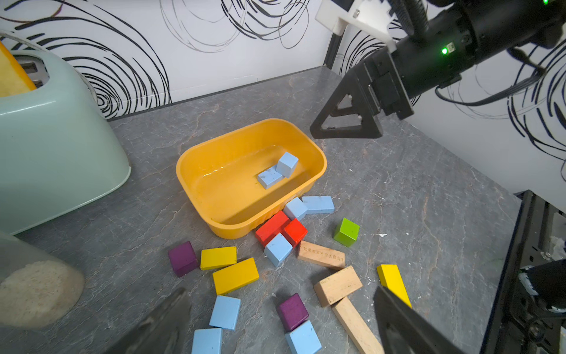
**Question:** What width must the gripper clear to close on the blue block @ (227, 305)?
A: 9.7 centimetres
B: 5.4 centimetres
C: 3.0 centimetres
**Answer:** C

**Question:** I'm trying to tell which is farther from the camera, the cube @ (181, 255) or the yellow bin @ (221, 166).
A: the yellow bin
B: the cube
**Answer:** A

